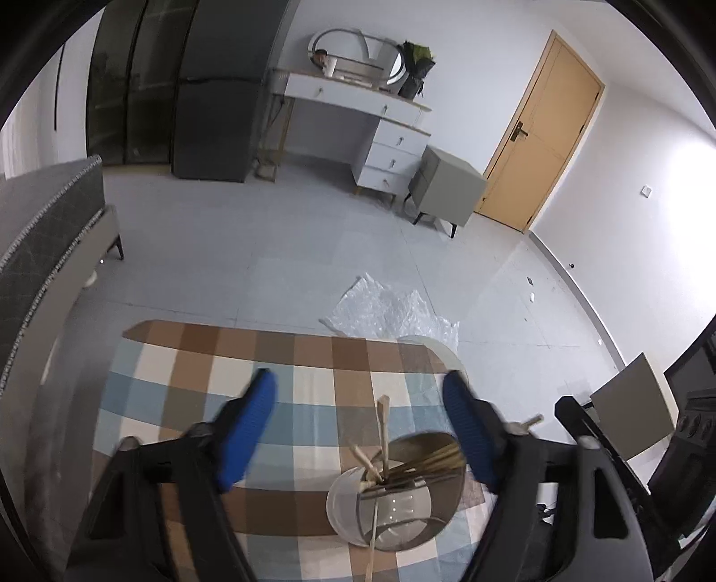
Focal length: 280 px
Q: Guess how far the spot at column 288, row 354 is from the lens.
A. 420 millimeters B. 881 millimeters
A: A.
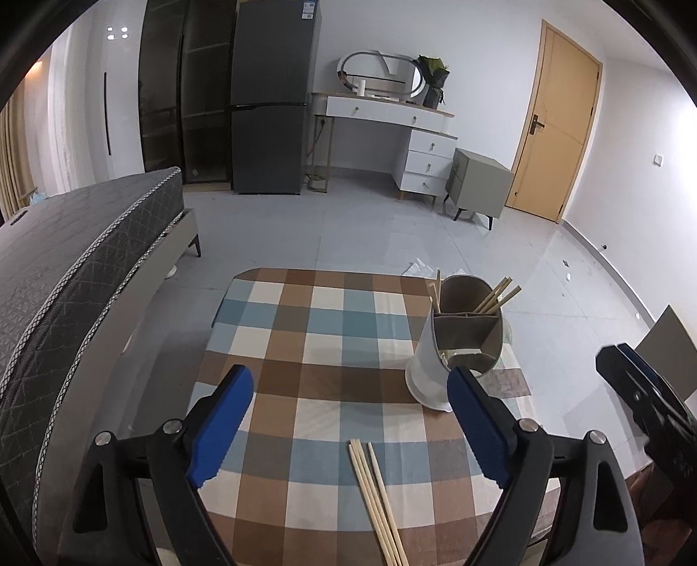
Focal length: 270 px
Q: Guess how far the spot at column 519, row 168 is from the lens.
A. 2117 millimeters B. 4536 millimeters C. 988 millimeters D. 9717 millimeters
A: A.
